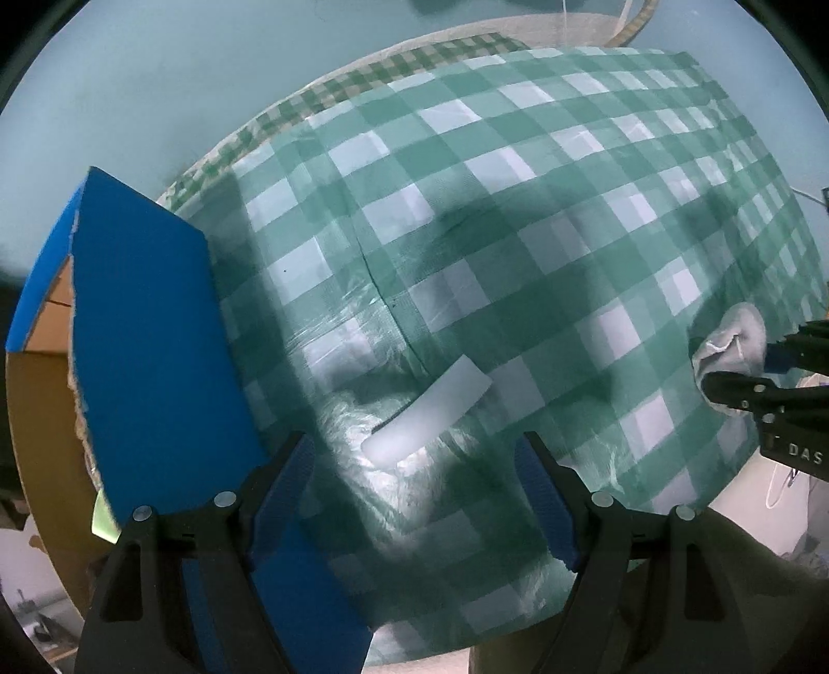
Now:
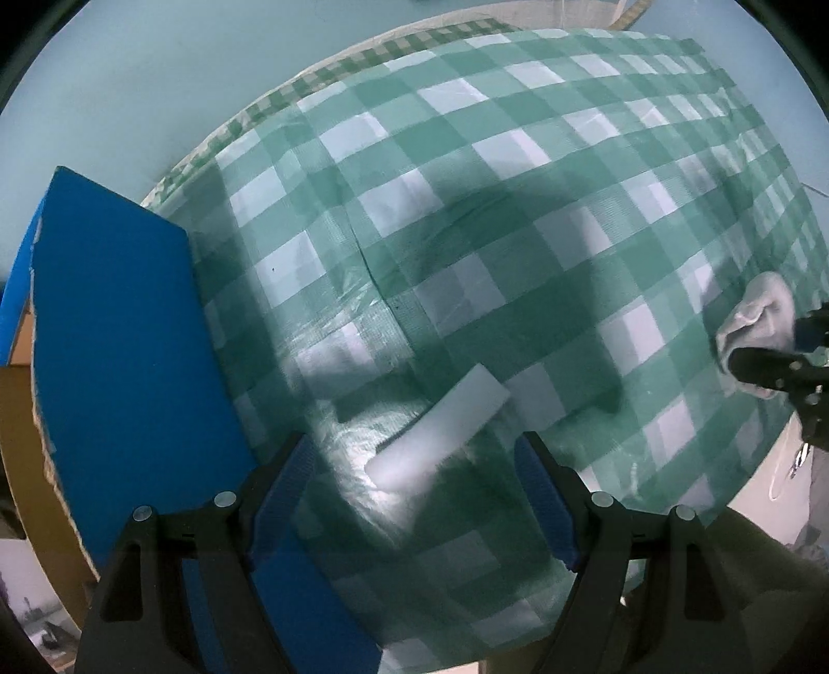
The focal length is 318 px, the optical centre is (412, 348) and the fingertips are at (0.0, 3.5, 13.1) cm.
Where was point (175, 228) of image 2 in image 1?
[195, 231]
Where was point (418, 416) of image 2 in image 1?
[410, 402]
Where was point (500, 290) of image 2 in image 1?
[485, 292]
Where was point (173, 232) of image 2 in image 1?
[194, 234]
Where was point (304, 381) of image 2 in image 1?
[310, 371]
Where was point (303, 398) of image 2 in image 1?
[309, 386]
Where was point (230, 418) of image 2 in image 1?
[241, 406]
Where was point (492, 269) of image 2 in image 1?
[478, 273]
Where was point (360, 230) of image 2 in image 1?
[364, 238]
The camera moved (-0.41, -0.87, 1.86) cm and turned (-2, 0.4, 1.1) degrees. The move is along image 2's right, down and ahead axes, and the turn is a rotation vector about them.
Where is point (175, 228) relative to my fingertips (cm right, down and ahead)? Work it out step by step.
In image 1: (195, 231)
Lens distortion: too large to triangulate
Depth ≈ 14.9 cm
Right of the camera ≈ -14.9 cm
Down from the camera ≈ -7.6 cm
Offset = (right, down, depth) - fingertips = (-14.9, -7.6, 14.9) - (0.0, 3.5, 13.1) = (-14.9, -11.1, 1.8) cm
Is that point where the fingertips would close? no
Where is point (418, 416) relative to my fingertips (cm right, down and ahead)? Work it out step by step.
In image 1: (410, 402)
Lens distortion: small
Without the rotation = (410, 402) rotated by (2, -0.4, -1.1) degrees = (409, 391)
Shift in y = 391 - 416 = -25 px
Pixels from centre = 391 - 348 = 43 px
Depth = (focal length * move down - pixels from centre * move ahead) / shift = (318 * (-0.87) - 43 * 1.86) / (-25) = (-276.66 - 79.98) / (-25) = -356.64 / (-25) = 14.3 cm
Right of the camera = (x - centre x) * depth / focal length = (418 - 412) * 14.3 / 318 = 0.3 cm
Down from the camera = (y - centre y) * depth / focal length = (416 - 348) * 14.3 / 318 = 3.1 cm
Offset = (right, down, depth) - fingertips = (0.3, 3.1, 14.3) - (0.0, 3.5, 13.1) = (0.3, -0.4, 1.2) cm
Is that point where the fingertips would close? maybe
